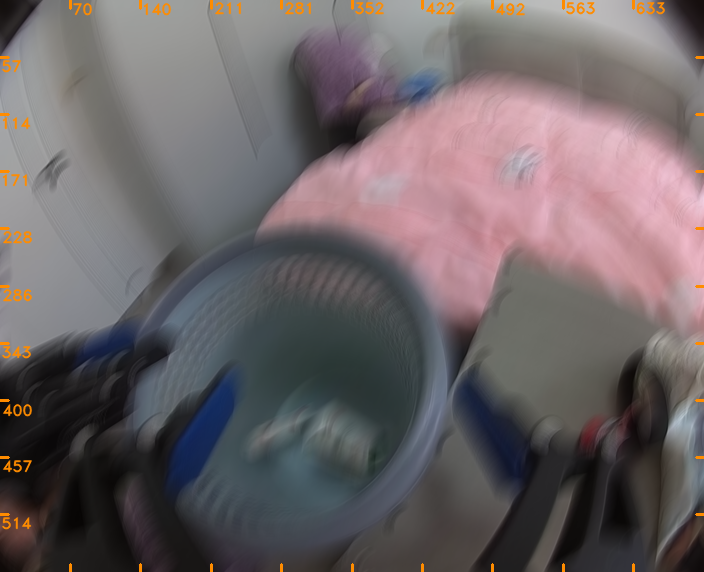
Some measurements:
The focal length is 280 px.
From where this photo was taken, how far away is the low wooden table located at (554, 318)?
17.4 cm.
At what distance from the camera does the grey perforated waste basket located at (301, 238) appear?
25.5 cm.
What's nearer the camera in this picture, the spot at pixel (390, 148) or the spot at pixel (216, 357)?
The spot at pixel (216, 357).
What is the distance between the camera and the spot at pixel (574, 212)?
35.3 cm.
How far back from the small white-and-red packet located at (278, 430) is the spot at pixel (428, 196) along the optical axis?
8.0 cm.
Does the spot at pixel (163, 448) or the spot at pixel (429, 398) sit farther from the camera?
The spot at pixel (429, 398).
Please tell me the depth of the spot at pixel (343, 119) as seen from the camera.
118.8 cm.
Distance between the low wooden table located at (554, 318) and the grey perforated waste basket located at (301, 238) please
22.7 cm.
